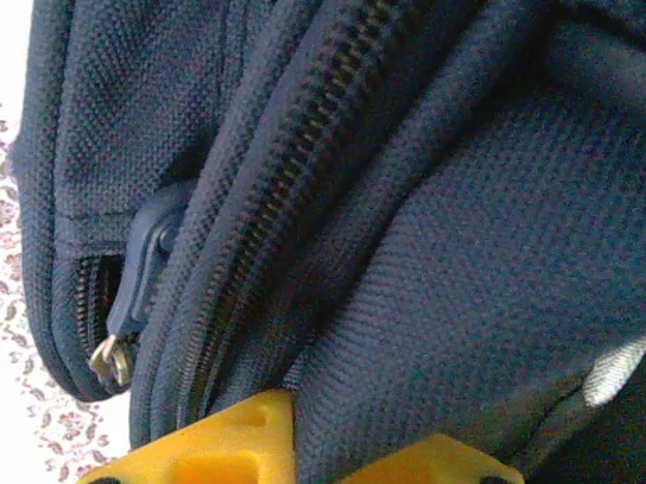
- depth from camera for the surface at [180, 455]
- The estimated depth of the surface at [180, 455] from the camera is 70 mm.
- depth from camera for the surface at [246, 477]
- The estimated depth of the surface at [246, 477] from the camera is 72 mm.
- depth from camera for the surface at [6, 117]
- The estimated depth of the surface at [6, 117] from the camera is 562 mm.
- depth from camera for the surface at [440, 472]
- The estimated depth of the surface at [440, 472] from the camera is 67 mm.
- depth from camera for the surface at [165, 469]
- The estimated depth of the surface at [165, 469] from the camera is 67 mm.
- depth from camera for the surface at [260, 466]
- The estimated depth of the surface at [260, 466] from the camera is 68 mm.
